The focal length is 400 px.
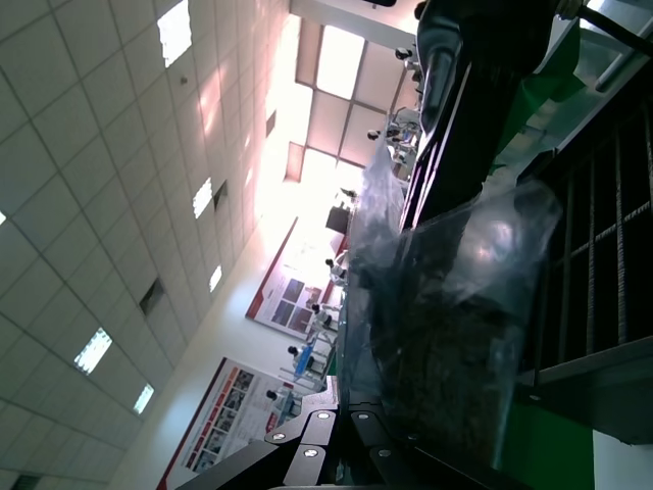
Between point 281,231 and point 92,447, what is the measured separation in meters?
5.643

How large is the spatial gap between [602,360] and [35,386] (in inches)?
212.20

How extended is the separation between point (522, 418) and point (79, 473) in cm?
712.8

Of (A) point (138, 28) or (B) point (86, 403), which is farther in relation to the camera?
(B) point (86, 403)

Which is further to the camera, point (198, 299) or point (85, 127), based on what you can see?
point (198, 299)

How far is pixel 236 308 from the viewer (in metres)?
8.720

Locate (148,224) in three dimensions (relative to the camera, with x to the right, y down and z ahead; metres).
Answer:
(-2.314, -0.253, 5.266)

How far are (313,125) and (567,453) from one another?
9196 millimetres

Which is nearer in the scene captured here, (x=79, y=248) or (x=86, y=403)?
(x=79, y=248)

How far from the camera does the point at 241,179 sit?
7877 millimetres

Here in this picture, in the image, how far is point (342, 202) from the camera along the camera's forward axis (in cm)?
973.6

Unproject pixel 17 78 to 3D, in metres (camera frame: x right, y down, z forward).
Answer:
(-2.234, -1.206, 2.891)

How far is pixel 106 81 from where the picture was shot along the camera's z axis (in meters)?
3.697

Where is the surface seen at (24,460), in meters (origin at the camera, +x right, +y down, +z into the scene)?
(-3.436, 2.501, 4.560)

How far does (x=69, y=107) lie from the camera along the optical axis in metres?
3.406

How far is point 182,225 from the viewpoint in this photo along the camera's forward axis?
6.201 metres

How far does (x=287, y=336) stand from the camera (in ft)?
27.623

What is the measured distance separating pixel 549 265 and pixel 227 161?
6.908 metres

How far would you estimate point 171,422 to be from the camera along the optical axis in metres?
7.511

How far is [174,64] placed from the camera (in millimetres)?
4572

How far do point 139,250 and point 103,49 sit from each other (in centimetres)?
259.9

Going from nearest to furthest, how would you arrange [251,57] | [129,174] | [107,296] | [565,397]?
[565,397], [129,174], [107,296], [251,57]

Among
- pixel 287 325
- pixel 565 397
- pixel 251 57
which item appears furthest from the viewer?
pixel 287 325
